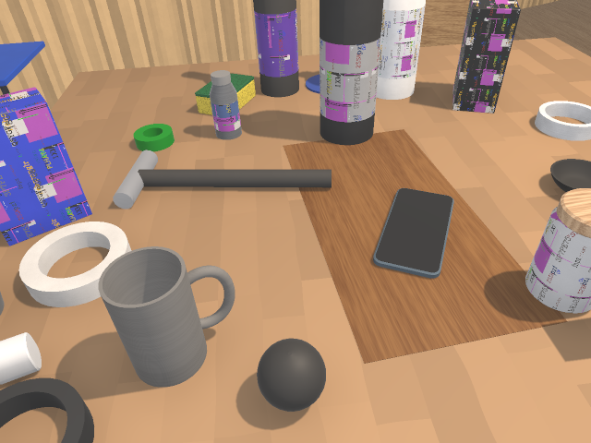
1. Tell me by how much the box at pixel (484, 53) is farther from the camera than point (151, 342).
Around 369 mm.
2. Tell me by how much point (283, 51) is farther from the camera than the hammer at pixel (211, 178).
Around 198 mm.
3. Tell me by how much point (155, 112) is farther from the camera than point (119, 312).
Around 503 mm.
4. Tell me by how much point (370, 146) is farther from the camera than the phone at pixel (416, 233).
Around 178 mm.
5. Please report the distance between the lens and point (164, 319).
Around 347 mm.
